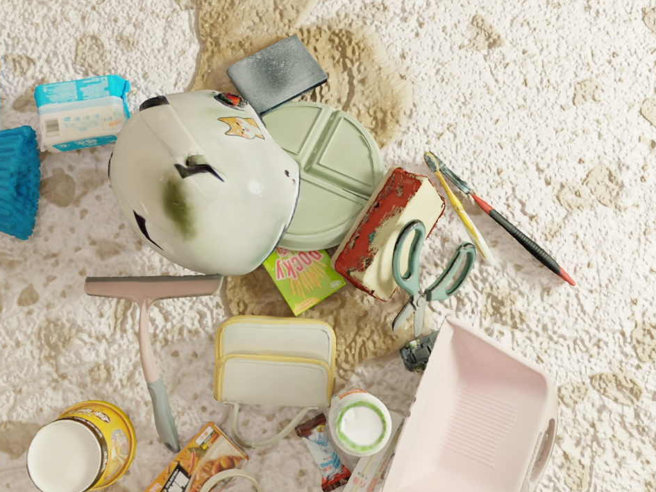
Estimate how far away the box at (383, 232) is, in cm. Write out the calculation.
Endpoints: (424, 176), (355, 286)
True size ≈ 17.4 cm
Size in the image = sqrt((424 - 355)^2 + (286 - 176)^2) = 130 px
Focal length ≈ 640 px
Depth = focal length * true size / size in the image = 640 * 17.4 / 130 = 85.7 cm
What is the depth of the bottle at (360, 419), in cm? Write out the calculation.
Endpoints: (359, 388), (359, 457)
True size ≈ 8.4 cm
Size in the image = 457 - 388 = 69 px
Depth = focal length * true size / size in the image = 640 * 8.4 / 69 = 77.9 cm
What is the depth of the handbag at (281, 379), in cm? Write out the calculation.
Endpoints: (270, 316), (270, 446)
True size ≈ 17.5 cm
Size in the image = 446 - 316 = 130 px
Depth = focal length * true size / size in the image = 640 * 17.5 / 130 = 86.2 cm
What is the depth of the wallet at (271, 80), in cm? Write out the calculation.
Endpoints: (240, 94), (312, 56)
True size ≈ 11.8 cm
Size in the image = sqrt((312 - 240)^2 + (94 - 56)^2) = 81 px
Depth = focal length * true size / size in the image = 640 * 11.8 / 81 = 93.2 cm
